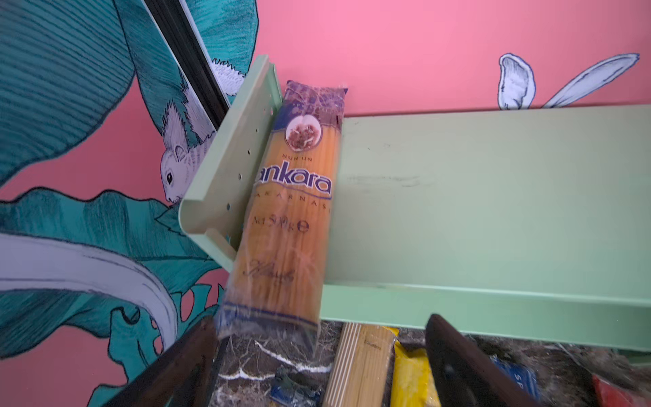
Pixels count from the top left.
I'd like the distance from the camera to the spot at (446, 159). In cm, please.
23 centimeters
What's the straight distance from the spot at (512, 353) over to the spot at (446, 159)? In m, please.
0.34 meters
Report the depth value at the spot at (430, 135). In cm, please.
26 centimeters
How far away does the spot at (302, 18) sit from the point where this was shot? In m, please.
0.32 meters
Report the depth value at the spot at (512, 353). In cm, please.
36 centimeters
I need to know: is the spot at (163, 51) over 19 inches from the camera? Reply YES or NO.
NO
